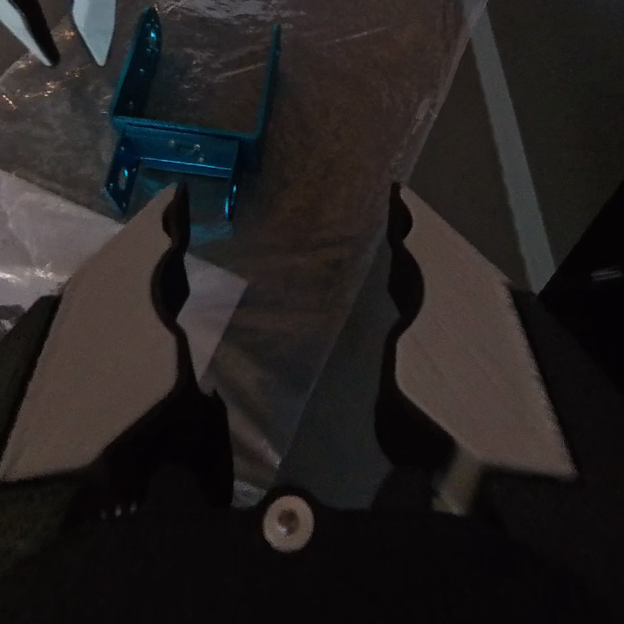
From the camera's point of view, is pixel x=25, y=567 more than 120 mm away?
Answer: no
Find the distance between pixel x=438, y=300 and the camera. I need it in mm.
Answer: 91 mm
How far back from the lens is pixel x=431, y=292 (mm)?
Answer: 93 mm
